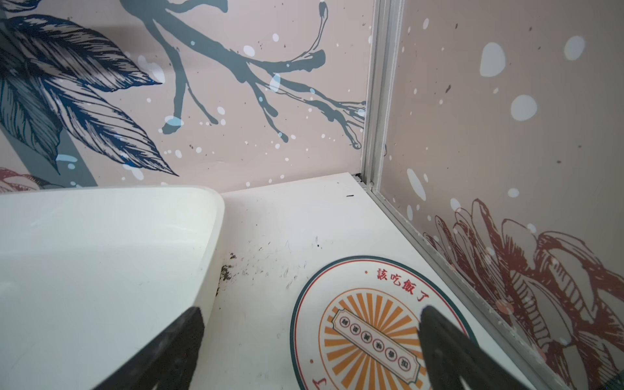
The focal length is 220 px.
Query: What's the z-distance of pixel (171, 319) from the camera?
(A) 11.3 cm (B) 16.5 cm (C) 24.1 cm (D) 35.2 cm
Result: (C) 24.1 cm
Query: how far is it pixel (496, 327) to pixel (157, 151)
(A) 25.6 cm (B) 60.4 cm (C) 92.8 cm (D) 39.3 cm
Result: (B) 60.4 cm
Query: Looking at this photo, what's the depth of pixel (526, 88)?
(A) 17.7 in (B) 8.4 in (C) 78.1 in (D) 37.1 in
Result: (B) 8.4 in
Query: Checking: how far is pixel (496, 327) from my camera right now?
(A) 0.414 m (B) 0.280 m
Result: (B) 0.280 m
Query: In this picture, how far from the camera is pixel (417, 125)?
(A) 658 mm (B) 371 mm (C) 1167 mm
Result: (B) 371 mm
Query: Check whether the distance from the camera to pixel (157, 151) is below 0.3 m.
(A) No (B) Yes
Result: (A) No
